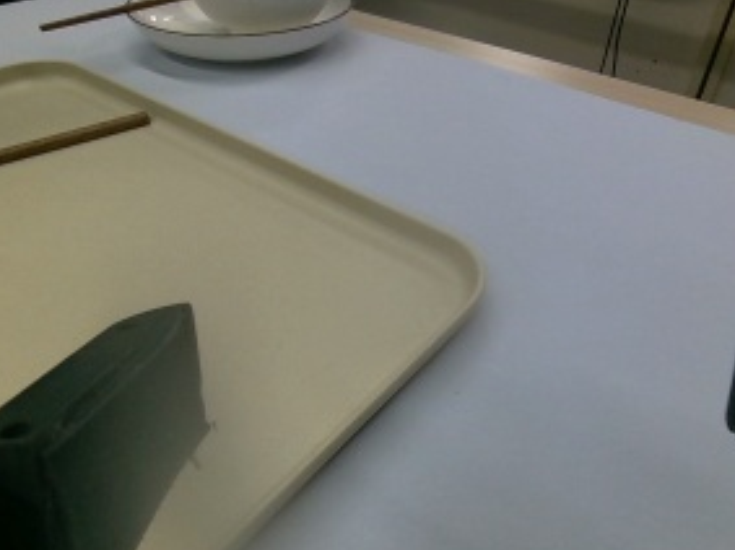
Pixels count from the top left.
> Is the separation between the point at [245, 328] and the camera under 50 centimeters?
Yes.
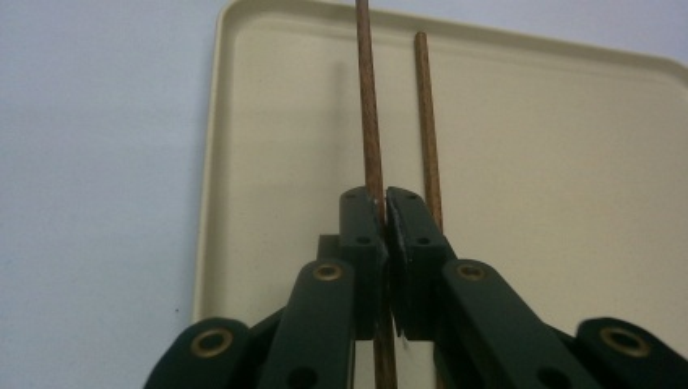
> Is the separation between the point at [414, 38] and the camera under 50 centimeters?
Yes.
